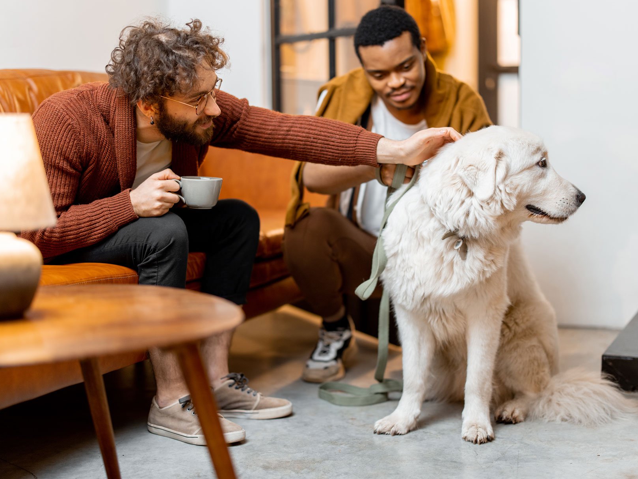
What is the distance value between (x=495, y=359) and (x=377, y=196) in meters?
0.82

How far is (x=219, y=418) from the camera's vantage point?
3.48ft

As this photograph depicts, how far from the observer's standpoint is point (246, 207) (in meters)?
2.16

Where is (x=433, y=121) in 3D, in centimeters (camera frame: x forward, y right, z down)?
(233, 40, -41)

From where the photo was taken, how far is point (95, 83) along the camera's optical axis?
6.54 feet

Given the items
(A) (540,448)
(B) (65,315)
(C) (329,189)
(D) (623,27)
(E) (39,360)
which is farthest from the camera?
(D) (623,27)

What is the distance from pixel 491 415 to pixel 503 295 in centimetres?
43

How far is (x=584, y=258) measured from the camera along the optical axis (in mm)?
3018

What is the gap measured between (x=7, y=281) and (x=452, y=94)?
1.77 meters

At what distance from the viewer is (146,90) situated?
69.4 inches

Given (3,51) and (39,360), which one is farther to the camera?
(3,51)

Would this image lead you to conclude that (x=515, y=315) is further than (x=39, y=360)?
Yes

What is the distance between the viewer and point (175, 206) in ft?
6.91

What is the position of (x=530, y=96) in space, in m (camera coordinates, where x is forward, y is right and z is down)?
(3.05, 0.98, -0.66)

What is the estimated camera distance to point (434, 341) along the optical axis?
6.29ft

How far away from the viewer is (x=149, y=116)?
6.14 ft

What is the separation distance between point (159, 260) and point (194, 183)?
0.25m

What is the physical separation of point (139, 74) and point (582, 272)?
2178 mm

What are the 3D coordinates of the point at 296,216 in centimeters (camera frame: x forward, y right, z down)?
(251, -8, -9)

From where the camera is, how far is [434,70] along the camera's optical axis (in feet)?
7.90

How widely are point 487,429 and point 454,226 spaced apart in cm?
58

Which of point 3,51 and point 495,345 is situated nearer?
point 495,345

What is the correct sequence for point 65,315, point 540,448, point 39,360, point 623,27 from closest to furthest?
point 39,360 → point 65,315 → point 540,448 → point 623,27
